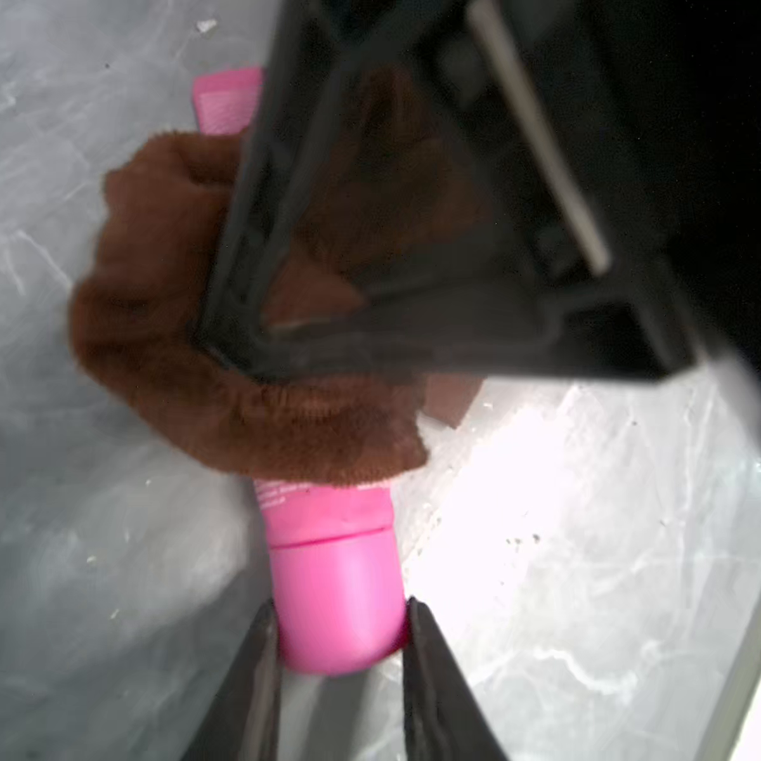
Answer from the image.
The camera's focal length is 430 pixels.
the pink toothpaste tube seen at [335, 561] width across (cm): 2.9
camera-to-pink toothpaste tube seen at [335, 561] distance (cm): 9.0
